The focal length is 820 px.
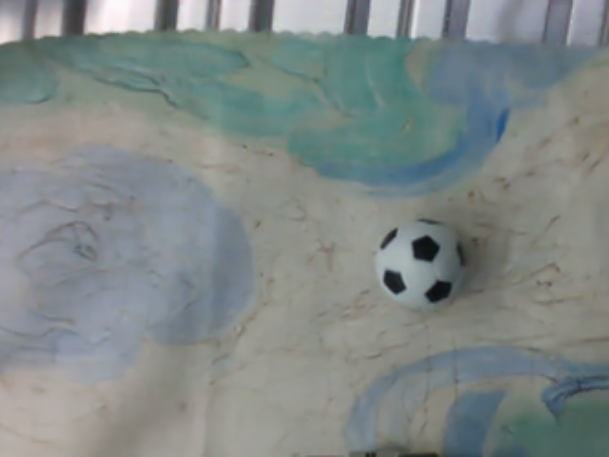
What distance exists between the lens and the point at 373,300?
0.337 meters

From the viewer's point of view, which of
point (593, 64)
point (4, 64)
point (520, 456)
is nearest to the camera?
point (593, 64)

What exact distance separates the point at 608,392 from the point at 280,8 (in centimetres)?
20.3

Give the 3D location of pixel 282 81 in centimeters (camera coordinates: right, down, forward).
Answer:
(-0.9, -6.0, 33.7)

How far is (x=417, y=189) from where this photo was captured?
1.080 ft

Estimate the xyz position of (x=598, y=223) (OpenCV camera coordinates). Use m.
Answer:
(0.115, -0.002, 0.315)

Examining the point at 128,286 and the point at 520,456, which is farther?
the point at 128,286

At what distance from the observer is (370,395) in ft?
1.120

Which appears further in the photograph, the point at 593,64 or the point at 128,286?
the point at 128,286

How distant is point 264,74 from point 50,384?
16.3 cm

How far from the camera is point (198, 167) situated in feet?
1.139

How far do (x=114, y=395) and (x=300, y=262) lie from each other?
0.101 m

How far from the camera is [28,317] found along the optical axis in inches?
14.51

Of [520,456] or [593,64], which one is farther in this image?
[520,456]

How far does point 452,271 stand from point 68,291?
0.167 meters

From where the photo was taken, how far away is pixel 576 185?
31.6cm

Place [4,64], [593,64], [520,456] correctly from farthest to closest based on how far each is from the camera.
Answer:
[4,64] > [520,456] > [593,64]

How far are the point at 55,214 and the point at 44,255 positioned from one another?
0.059 feet

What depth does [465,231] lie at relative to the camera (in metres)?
0.327

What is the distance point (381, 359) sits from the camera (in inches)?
13.35

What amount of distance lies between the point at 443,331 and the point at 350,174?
7.5cm

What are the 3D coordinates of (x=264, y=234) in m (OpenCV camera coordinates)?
(-0.016, 0.003, 0.344)

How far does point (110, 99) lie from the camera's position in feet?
1.154
